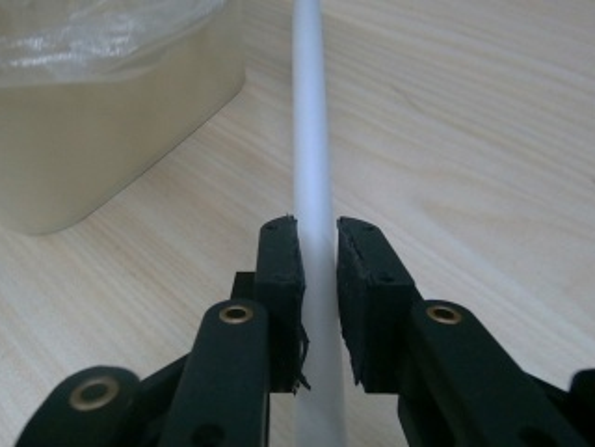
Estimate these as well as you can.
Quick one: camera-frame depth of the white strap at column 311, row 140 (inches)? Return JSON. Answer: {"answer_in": 5.5}
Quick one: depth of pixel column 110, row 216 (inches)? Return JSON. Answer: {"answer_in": 6.6}
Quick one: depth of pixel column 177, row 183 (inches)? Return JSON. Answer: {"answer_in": 6.9}
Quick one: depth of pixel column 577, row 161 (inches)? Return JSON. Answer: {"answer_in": 7.2}
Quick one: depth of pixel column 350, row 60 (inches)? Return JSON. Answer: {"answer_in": 8.8}
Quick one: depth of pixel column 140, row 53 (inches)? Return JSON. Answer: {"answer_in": 4.3}
